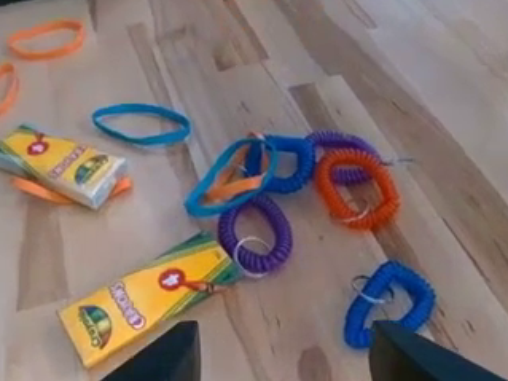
[request] Quick one: depth of the yellow crayon box @ (117, 314) (centimeters)?
[reply] 27.6 cm
[request] Work out how long the yellow crayon box @ (117, 314) is. Answer in centimeters.
[reply] 9.5 cm
